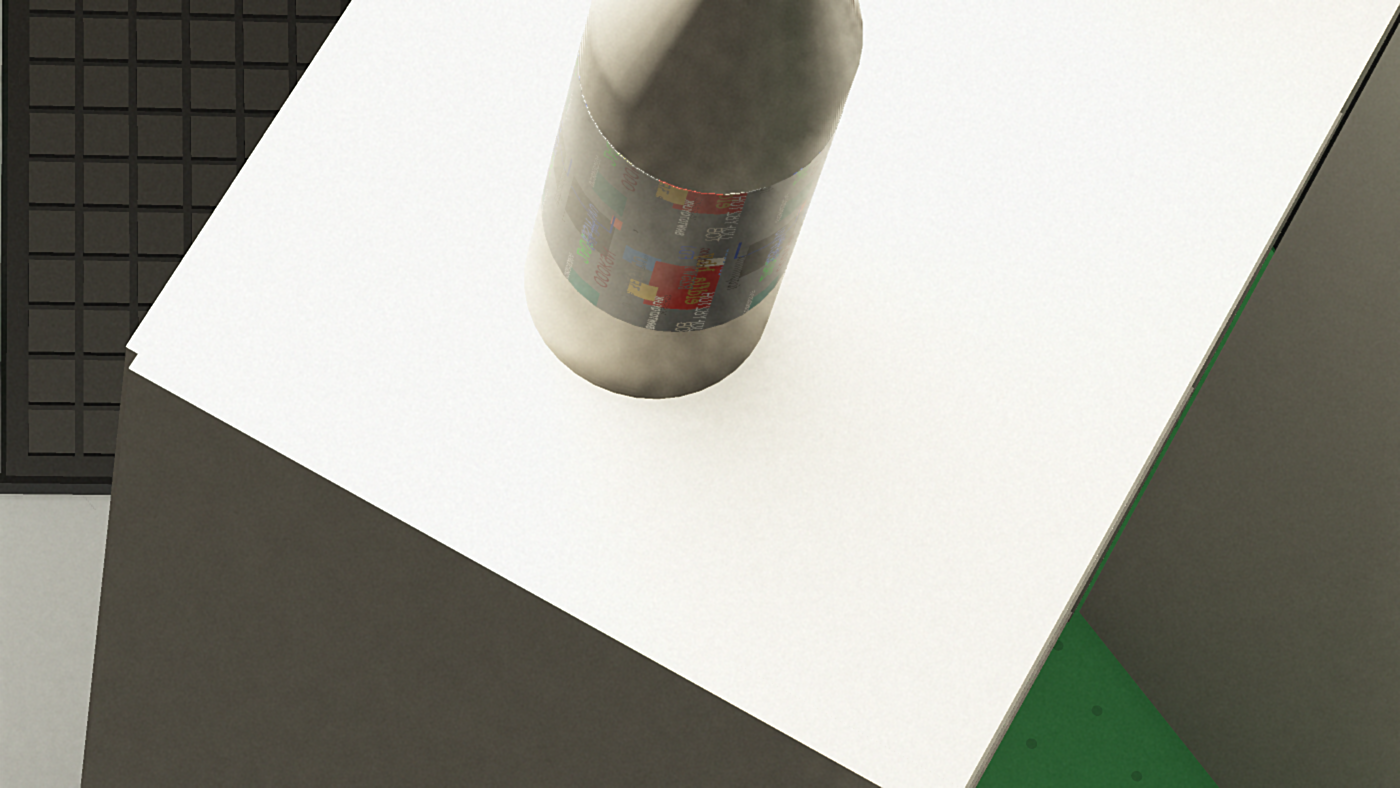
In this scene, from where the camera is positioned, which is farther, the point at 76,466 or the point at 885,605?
the point at 76,466

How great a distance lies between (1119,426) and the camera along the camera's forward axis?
1.364 metres

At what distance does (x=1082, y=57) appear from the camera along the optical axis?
1.402 meters

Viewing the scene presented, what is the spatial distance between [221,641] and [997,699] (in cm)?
22.9

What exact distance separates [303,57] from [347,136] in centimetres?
67.5

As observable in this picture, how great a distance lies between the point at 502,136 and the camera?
4.501ft

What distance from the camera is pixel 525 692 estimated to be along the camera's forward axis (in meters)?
1.380

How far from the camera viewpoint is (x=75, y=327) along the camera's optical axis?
78.23 inches

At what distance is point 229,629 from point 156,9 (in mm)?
628

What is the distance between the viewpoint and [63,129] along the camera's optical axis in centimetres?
201.3

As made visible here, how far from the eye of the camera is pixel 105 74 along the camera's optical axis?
2024 millimetres

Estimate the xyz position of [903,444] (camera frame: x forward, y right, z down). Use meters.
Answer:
(1.354, 0.048, 0.012)

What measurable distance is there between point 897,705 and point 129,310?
0.716 metres

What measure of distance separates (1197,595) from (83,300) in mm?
403

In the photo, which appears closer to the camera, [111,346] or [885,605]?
[885,605]

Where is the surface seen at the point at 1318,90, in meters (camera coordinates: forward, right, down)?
(1.407, 0.153, -0.075)

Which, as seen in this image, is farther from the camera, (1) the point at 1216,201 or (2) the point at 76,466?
(2) the point at 76,466

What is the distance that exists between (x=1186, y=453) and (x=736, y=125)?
664 millimetres

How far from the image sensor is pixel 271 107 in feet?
6.651

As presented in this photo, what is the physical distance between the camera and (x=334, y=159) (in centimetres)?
136.4

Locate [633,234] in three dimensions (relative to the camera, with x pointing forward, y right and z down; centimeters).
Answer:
(127.2, -1.5, -3.6)
